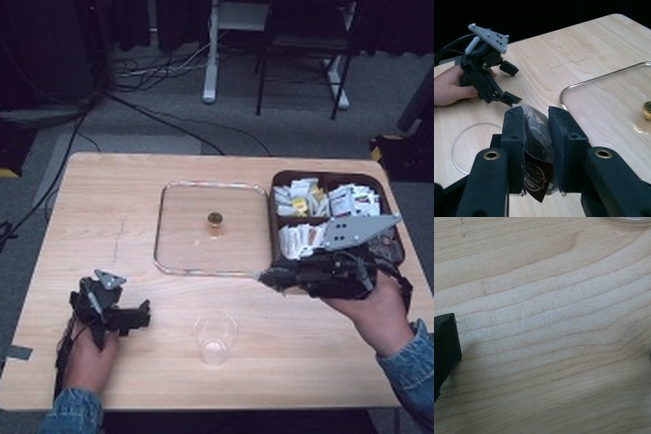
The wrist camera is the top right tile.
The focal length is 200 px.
Find the real distance, not the image one, between point x=623, y=52 and the dark sachet near x=535, y=153. Give it in mm.
478
What's the difference between how far point x=605, y=123 is and how far the dark sachet near x=535, y=153 is from the camera (mm)?
268
What depth does the camera see point x=597, y=182 at (mm)?
63
Estimate how far from the lens point x=525, y=43 is. Give it in mm.
538
Could you estimate how far point x=623, y=52 is from the camera (mm)?
499
How far apart, point to point, are point x=534, y=96 and point x=525, y=43 (mm)?
202
